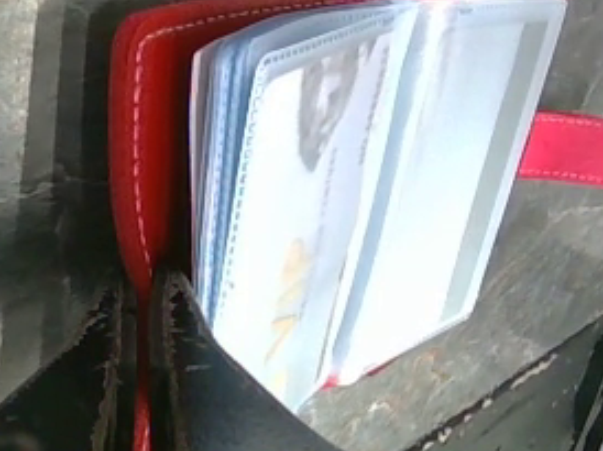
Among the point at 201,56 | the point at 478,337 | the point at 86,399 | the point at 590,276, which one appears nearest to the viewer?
the point at 86,399

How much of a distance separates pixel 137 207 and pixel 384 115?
65 millimetres

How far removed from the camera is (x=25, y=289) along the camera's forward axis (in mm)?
136

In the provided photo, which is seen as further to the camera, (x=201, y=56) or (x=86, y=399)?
(x=201, y=56)

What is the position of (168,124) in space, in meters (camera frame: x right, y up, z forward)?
(-0.021, 0.016, 0.136)

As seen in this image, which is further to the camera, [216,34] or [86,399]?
[216,34]

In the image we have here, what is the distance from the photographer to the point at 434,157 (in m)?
0.208

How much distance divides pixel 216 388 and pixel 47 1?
6.0cm

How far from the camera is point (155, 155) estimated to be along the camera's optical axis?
13.5 cm

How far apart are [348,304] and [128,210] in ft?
0.267

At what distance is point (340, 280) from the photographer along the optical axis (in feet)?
0.633

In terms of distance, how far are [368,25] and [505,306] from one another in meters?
0.185

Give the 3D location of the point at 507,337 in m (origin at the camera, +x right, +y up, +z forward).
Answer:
(0.075, -0.042, 0.342)

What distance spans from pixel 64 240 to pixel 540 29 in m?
0.140

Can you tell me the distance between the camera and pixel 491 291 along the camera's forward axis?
30.8cm

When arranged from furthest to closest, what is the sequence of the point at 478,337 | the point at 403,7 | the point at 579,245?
1. the point at 579,245
2. the point at 478,337
3. the point at 403,7

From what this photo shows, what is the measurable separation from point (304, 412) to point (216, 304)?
0.093m

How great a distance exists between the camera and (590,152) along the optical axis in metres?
0.273

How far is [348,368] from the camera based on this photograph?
214mm

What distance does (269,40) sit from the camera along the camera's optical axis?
13.7cm

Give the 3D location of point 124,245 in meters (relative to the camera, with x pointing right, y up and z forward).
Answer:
(-0.029, -0.003, 0.138)

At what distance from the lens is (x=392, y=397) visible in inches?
10.92

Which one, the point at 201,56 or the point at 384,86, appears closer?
the point at 201,56
